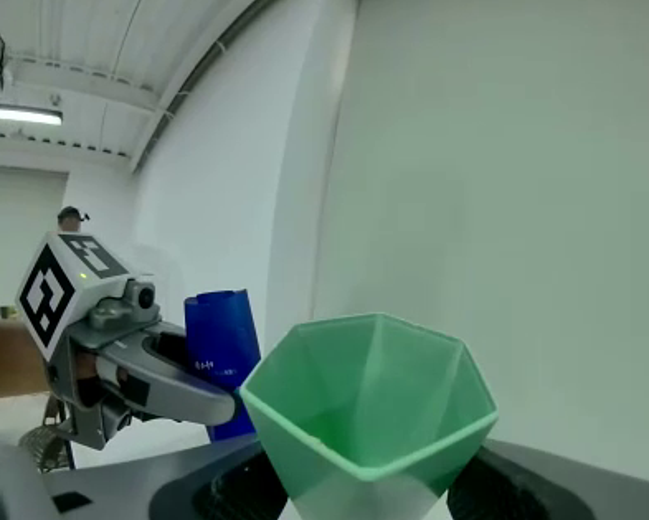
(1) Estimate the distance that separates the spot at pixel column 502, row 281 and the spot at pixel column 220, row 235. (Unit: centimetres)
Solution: 91.5 centimeters
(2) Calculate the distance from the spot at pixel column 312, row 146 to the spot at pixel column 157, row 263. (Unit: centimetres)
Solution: 111.6 centimeters
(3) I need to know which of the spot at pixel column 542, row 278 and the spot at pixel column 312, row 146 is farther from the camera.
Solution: The spot at pixel column 312, row 146
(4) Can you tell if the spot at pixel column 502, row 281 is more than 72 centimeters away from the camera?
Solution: No
